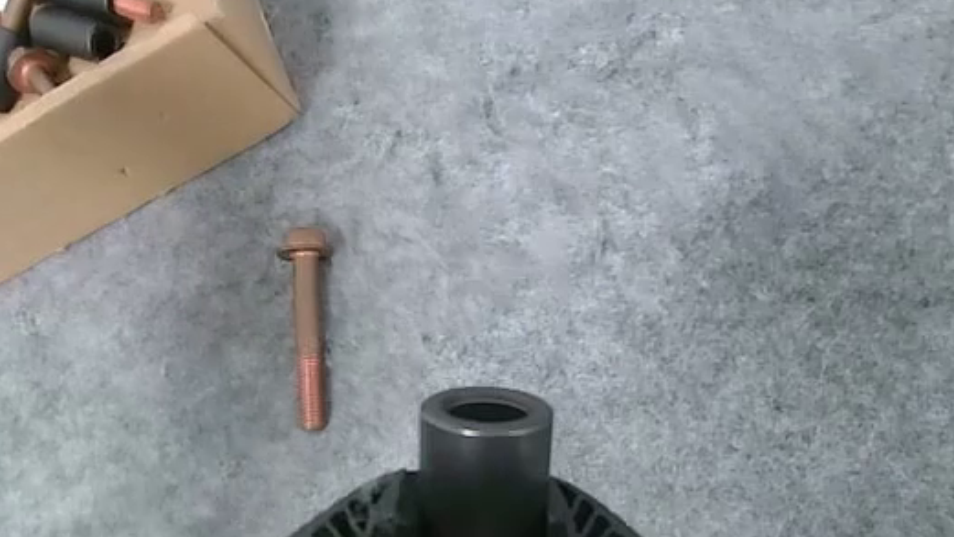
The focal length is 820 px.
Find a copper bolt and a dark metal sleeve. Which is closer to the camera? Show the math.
Copper bolt: at (308, 246), depth ≈ 30.3 cm
Dark metal sleeve: at (482, 484), depth ≈ 12.2 cm
Comparison: 12.2 < 30.3
Closer: dark metal sleeve
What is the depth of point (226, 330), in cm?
32.0
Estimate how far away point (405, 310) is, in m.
0.305
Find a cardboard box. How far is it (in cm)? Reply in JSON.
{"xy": [22, 182], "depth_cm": 29.9}
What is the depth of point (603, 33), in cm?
30.9
